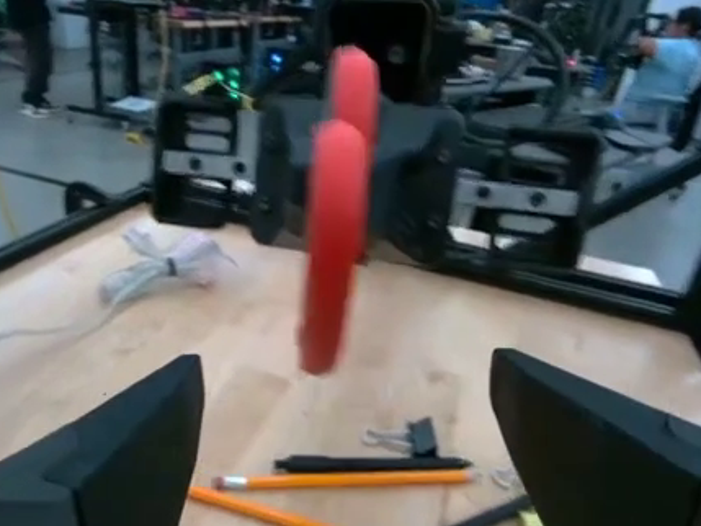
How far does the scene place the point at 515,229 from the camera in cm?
23.2

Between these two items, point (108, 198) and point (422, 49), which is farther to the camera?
point (108, 198)

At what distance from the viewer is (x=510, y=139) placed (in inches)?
8.95

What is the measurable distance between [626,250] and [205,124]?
3.321 metres

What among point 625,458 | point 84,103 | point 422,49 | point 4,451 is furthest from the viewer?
point 84,103

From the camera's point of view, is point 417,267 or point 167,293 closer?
point 167,293

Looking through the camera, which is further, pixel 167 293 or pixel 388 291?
pixel 388 291

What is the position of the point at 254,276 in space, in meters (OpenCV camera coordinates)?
(-0.113, 0.016, 0.608)

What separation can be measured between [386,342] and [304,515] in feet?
0.724

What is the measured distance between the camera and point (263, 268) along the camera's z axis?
2.061 feet

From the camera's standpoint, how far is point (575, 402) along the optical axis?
0.083 metres

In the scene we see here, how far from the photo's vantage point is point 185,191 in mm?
238

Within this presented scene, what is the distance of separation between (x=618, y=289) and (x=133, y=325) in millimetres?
567

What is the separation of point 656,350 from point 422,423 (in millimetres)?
319

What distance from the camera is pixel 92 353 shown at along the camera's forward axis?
0.440m

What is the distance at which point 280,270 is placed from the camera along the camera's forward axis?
2.067ft

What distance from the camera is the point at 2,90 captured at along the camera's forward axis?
4.806 meters

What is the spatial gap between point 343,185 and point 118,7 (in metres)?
4.708

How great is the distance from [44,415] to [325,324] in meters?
0.356

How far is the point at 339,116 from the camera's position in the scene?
11.6 centimetres

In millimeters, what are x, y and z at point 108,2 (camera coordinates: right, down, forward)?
(-1859, -2006, 3913)

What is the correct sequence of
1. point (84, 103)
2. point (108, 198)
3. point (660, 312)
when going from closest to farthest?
point (660, 312), point (108, 198), point (84, 103)

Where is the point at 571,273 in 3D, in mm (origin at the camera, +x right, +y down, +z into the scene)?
(273, 14, 692)
